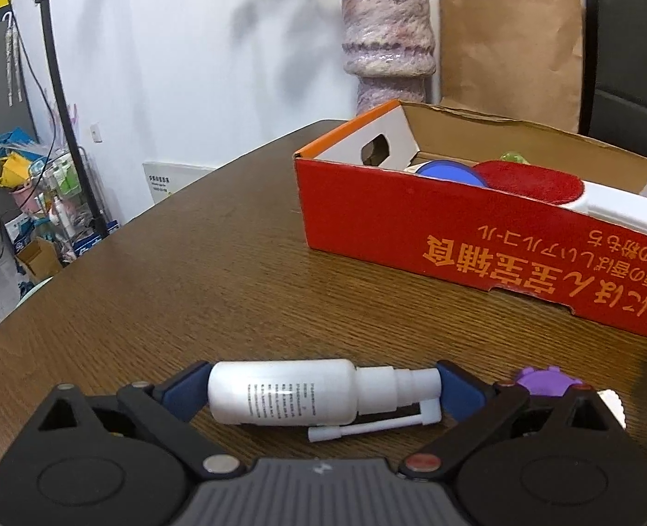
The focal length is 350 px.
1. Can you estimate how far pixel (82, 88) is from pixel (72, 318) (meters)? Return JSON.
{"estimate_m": 1.405}
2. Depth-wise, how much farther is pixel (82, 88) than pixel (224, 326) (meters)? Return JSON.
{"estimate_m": 0.850}
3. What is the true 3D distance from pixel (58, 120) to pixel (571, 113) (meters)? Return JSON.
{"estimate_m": 2.037}
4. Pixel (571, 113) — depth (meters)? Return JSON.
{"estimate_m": 0.323}
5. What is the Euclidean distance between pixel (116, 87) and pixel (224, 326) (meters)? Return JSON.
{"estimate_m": 1.169}
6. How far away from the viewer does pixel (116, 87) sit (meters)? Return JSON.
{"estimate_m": 0.917}
